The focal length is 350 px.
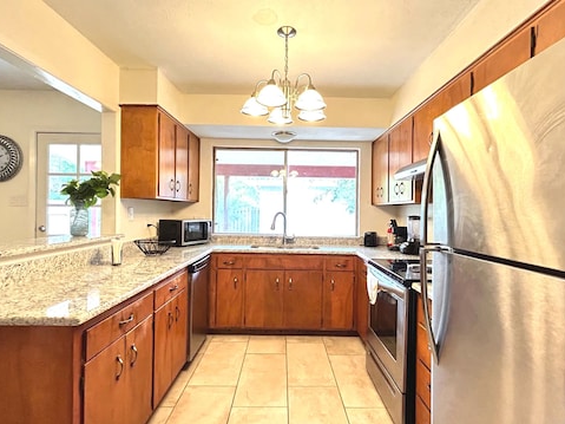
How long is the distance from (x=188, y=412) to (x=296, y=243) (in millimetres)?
2319

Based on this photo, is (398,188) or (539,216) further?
(398,188)

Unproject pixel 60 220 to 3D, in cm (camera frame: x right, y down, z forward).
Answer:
(-234, 9, 376)

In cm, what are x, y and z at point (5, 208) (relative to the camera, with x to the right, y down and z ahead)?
(-287, -4, 370)

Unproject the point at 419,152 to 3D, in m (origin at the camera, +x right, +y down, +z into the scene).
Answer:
(1.07, -0.46, 2.73)

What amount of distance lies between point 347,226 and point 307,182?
2.44ft

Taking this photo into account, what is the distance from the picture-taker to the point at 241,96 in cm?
360

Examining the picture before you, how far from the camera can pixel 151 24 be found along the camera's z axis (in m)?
2.28

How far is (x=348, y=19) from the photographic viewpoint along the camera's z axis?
2.16 m

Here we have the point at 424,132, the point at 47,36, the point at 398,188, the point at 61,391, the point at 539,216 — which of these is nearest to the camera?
the point at 539,216

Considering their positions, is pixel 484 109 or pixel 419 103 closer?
pixel 484 109

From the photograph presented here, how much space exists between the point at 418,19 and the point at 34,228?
13.1 feet

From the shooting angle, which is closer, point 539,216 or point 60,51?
point 539,216

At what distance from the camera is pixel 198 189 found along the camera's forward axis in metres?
4.32

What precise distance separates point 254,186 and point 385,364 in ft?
8.88

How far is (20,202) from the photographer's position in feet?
12.2

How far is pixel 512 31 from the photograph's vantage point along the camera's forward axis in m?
1.63

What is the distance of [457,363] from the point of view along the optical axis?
3.62ft

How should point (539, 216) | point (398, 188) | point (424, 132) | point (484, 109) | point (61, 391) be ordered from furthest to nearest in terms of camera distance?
point (398, 188) > point (424, 132) > point (61, 391) > point (484, 109) > point (539, 216)

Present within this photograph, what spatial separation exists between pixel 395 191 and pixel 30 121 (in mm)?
3821

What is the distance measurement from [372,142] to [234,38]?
2329mm

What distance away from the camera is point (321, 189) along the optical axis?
441cm

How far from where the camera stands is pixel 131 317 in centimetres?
176
